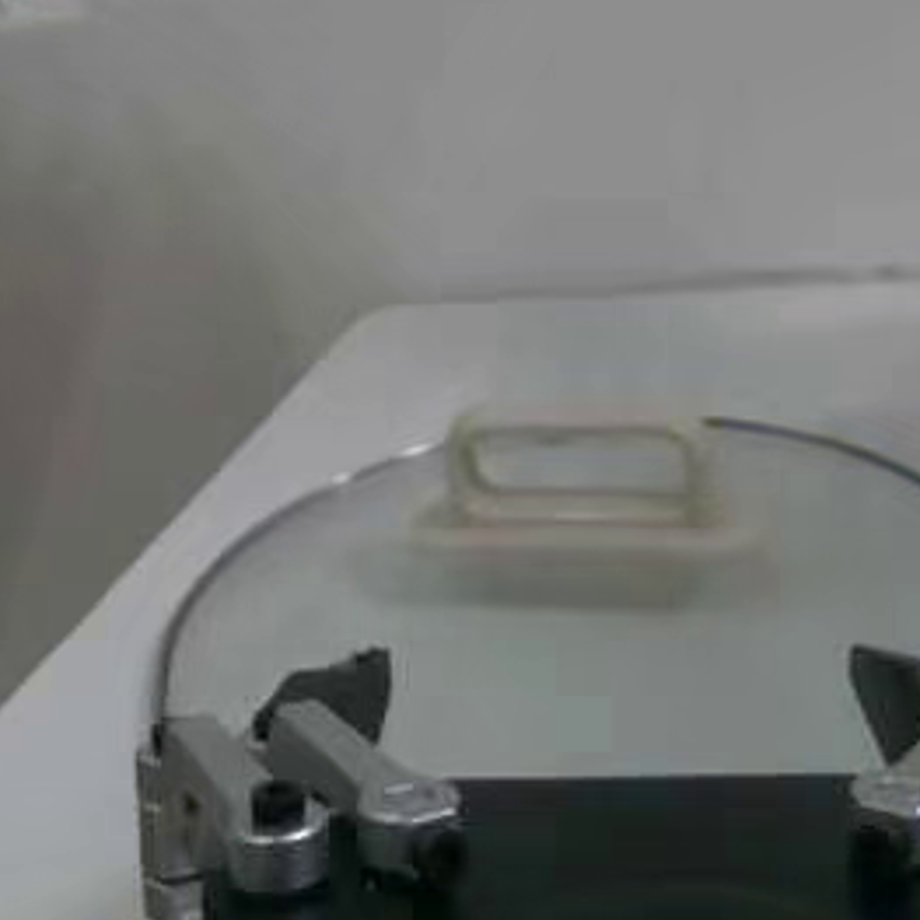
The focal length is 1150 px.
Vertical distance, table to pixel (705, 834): 0.112 metres.
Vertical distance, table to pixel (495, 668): 0.000 metres.
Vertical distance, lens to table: 0.212 metres.
